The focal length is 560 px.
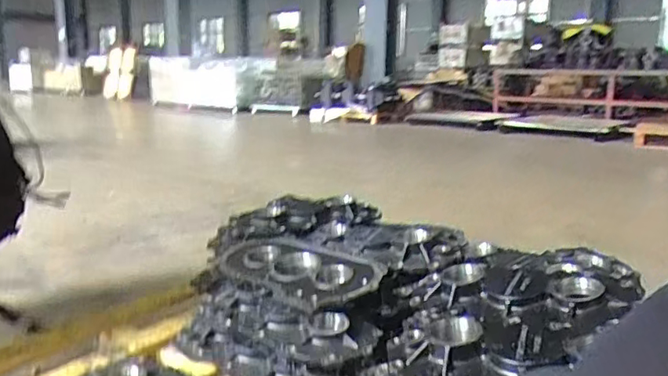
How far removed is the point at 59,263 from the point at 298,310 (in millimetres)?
1216

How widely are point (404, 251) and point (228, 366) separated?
0.458 meters

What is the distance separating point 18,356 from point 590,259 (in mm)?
1194

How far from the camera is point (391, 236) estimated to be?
134.5 centimetres

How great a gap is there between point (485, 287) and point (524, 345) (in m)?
0.238

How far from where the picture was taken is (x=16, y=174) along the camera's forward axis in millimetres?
1361

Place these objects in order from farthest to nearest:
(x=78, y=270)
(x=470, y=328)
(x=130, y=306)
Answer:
(x=78, y=270) > (x=130, y=306) > (x=470, y=328)

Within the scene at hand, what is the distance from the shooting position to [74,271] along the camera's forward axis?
6.026ft

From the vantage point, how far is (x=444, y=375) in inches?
31.87

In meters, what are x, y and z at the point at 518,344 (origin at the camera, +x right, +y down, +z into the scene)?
(0.275, 0.233, 0.831)

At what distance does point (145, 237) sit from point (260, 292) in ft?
3.925

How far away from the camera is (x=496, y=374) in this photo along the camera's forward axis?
80.6 cm

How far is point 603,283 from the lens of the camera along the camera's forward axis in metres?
0.990

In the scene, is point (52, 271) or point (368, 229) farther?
point (52, 271)

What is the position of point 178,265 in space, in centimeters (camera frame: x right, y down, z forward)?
(-57.1, 28.6, 204.9)

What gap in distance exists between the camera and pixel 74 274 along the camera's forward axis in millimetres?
1828

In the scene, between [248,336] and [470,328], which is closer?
[470,328]

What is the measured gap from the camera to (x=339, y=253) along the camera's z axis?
4.197 ft

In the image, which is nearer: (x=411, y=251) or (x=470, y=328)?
(x=470, y=328)

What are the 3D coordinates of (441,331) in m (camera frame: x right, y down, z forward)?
(0.173, 0.231, 0.898)

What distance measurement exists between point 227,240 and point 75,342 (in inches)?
17.05

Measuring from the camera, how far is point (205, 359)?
1138mm

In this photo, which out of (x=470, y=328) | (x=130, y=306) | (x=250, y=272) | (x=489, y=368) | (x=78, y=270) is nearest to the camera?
(x=489, y=368)
